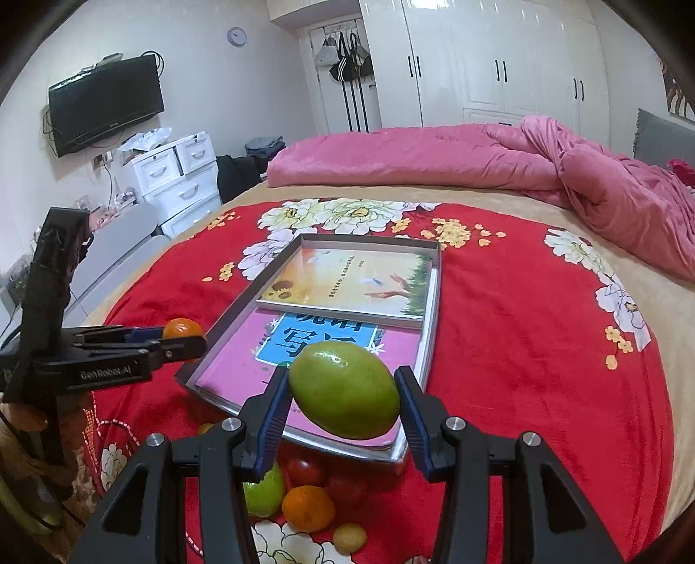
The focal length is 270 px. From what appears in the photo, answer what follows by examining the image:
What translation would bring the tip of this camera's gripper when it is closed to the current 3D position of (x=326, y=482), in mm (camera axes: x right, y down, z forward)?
(-15, 96, 36)

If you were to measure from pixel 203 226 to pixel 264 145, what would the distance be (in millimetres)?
1736

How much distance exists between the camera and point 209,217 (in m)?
0.712

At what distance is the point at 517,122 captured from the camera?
1.621 meters

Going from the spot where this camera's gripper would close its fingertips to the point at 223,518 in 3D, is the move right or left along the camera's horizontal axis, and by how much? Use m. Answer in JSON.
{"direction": "left", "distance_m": 0.028}

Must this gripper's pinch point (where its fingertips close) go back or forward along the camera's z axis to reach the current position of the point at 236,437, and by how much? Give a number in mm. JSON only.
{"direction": "back", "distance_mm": 59}

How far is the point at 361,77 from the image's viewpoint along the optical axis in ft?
7.545

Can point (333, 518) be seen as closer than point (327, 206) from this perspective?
Yes

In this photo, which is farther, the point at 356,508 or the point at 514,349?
the point at 514,349

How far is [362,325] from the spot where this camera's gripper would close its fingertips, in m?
0.161

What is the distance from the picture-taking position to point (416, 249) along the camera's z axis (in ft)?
1.221

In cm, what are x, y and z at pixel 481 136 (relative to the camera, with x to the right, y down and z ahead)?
(57.2, -69.7, 84.0)

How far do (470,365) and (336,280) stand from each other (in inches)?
7.77

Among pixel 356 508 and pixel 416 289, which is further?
pixel 416 289

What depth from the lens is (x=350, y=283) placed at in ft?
1.109

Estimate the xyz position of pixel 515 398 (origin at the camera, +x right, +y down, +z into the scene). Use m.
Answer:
(0.152, 0.085, 0.190)

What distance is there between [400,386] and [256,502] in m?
0.144

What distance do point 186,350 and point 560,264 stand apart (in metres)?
0.461

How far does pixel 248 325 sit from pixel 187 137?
1499 mm

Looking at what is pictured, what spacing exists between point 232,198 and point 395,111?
1.761 meters

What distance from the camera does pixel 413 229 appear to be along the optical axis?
430 mm

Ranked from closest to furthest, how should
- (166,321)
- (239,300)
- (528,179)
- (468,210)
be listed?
(239,300) < (166,321) < (468,210) < (528,179)

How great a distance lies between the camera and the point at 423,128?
98.3 centimetres

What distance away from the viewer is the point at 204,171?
1.314 m

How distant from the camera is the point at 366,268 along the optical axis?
35.9 centimetres

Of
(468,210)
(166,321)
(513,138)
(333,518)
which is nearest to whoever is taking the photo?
(333,518)

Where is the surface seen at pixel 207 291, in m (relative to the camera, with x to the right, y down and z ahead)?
(-0.209, -0.018, 0.370)
